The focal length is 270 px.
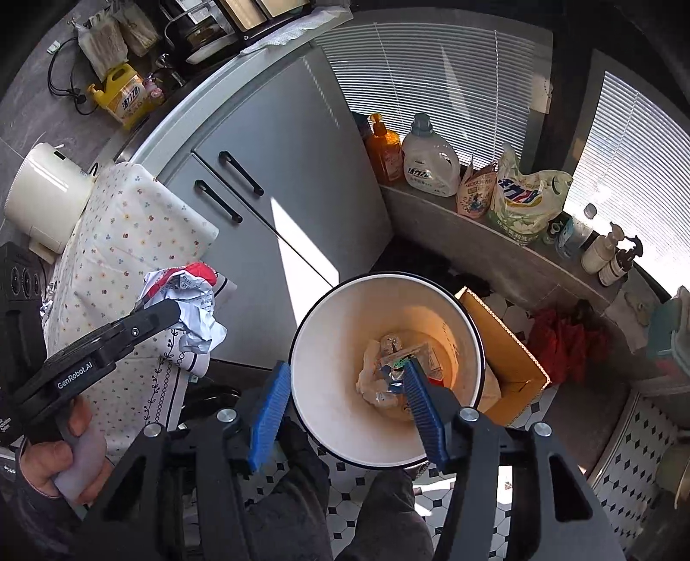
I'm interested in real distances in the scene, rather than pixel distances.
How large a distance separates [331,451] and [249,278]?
0.40 metres

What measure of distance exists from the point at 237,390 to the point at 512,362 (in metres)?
0.74

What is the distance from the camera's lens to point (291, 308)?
72.9cm

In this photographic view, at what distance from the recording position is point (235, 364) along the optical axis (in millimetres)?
645

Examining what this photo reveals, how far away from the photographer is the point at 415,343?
50.4 cm

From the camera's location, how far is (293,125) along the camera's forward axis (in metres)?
0.42

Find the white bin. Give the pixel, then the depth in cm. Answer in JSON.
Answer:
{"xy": [345, 449], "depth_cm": 29.0}

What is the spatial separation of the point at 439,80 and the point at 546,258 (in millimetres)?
517

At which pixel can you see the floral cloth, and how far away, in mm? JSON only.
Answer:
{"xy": [130, 233], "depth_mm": 272}

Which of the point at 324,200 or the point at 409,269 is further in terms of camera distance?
the point at 409,269

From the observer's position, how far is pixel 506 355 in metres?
0.55

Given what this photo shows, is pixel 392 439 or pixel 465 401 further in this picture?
pixel 392 439

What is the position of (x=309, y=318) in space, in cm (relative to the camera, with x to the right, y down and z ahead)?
(-4.6, 2.9, 34.9)

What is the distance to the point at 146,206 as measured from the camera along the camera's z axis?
27.7cm

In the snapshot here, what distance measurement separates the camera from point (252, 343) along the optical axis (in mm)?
663

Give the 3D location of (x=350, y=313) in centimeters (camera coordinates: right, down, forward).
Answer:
(1.0, 2.6, 39.9)

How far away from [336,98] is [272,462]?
130.0cm

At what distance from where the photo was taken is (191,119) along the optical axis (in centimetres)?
26.7

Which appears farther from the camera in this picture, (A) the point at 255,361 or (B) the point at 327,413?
(A) the point at 255,361
